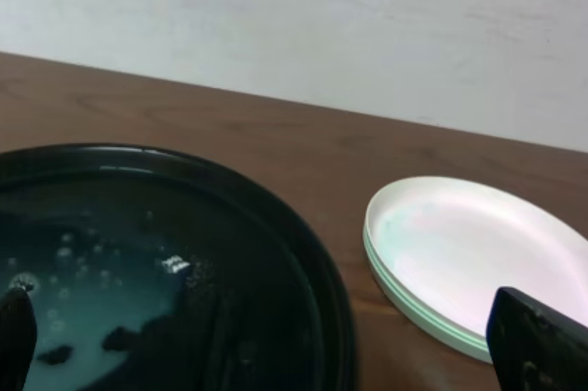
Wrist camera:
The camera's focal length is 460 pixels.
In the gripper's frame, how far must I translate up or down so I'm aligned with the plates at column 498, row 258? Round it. down by 6in
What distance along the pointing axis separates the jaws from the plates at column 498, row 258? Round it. approx. 9in
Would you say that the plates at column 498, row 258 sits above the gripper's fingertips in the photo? yes
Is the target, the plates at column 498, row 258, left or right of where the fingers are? right
